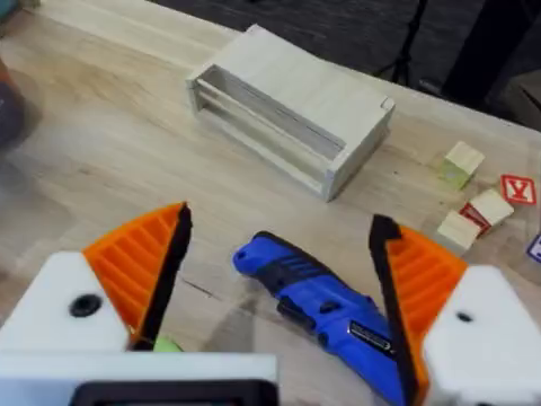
Where along the depth axis is the screwdriver at column 322, row 305, counting from the camera? Use a full sentence.
Answer: The camera is separated from the screwdriver at column 322, row 305 by 31.9 cm.
Depth order question: does pixel column 514, row 80 come after pixel column 174, row 153 going away from the camera? (Y/N)
Answer: Y
Quick sanity check: pixel column 455, row 230 more than 50 cm out from the camera? (Y/N)
Answer: N
Is it the case that pixel column 410, row 126 is closer to the camera than pixel column 538, row 96? (Y/N)
Answer: Y
Measure pixel column 410, row 126 to the screwdriver at column 322, row 305, straight line. Use a full sentence.
Answer: The estimated distance from the screwdriver at column 322, row 305 to pixel column 410, row 126 is 24.4 cm.
